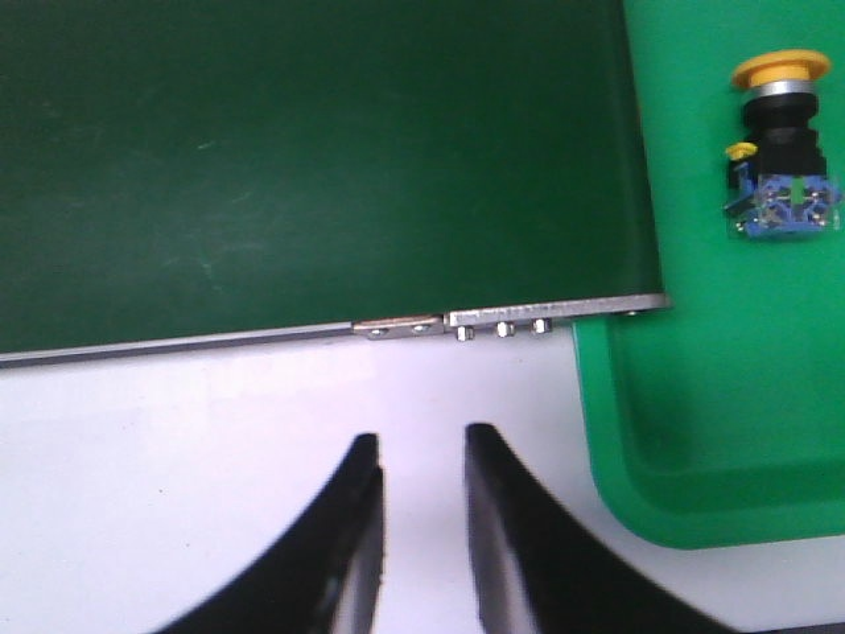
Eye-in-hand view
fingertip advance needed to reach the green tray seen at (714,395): 159 mm
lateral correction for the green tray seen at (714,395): right
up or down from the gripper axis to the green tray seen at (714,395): down
